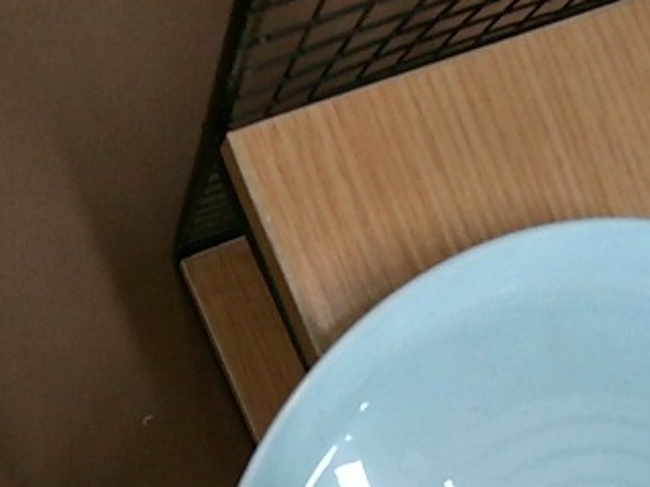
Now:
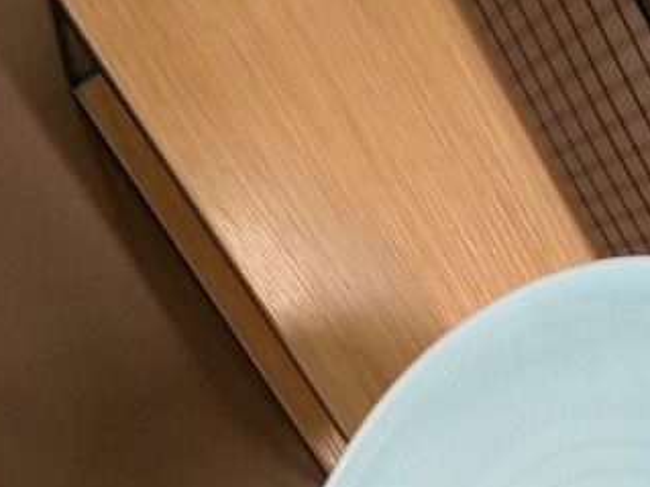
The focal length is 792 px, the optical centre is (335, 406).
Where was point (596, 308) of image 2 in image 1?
moved
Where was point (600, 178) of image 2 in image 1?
out of view
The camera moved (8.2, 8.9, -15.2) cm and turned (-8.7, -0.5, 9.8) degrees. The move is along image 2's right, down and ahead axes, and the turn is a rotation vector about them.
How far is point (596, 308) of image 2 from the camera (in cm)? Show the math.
In image 1: it moved, so can't triangulate
Depth: about 16.3 cm
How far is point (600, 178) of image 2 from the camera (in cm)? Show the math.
In image 1: out of view, so can't triangulate
Depth: about 54.9 cm
